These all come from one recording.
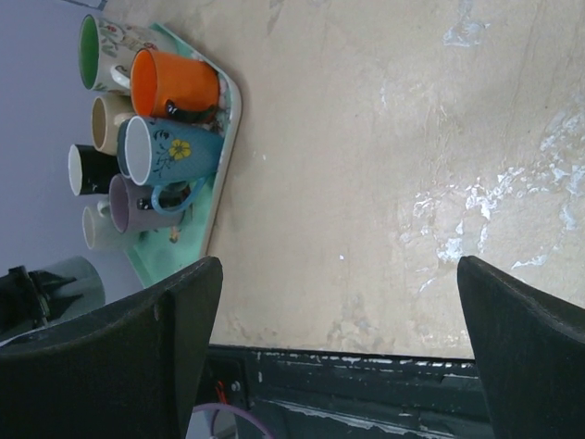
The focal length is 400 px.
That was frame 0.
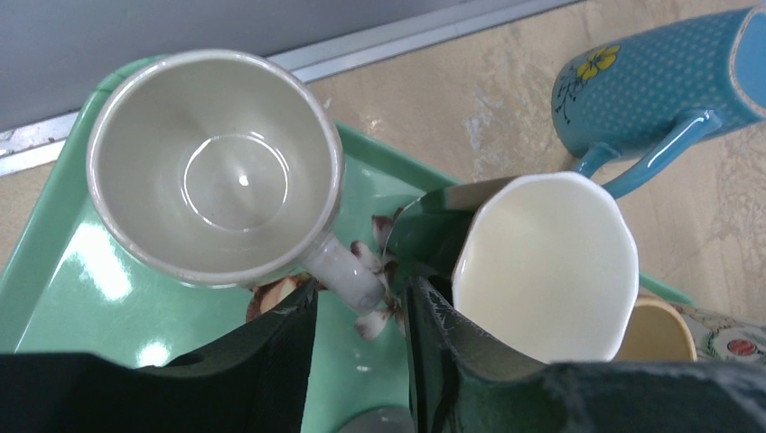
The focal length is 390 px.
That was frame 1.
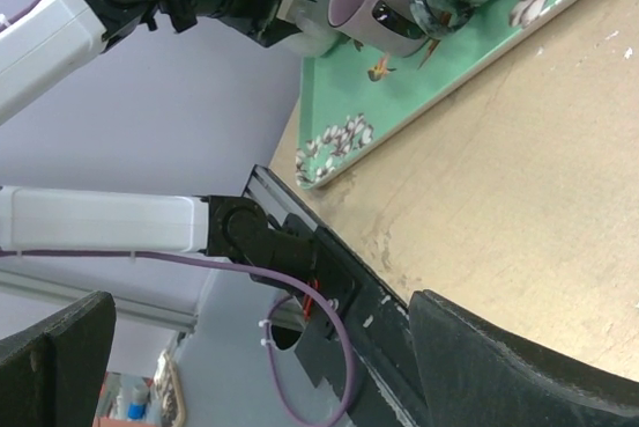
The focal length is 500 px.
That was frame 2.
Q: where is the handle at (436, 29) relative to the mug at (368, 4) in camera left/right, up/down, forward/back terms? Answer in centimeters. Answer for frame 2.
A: 4.6cm to the right, 4.6cm down and 5.1cm back.
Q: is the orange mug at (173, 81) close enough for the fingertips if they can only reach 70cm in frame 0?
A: Yes.
